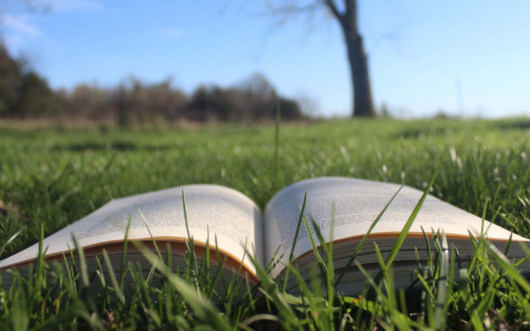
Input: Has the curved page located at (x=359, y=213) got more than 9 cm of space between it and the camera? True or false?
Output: True.
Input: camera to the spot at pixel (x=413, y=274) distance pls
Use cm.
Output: 18.8 cm.
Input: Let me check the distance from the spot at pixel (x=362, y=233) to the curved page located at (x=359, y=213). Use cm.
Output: 1.4 cm.
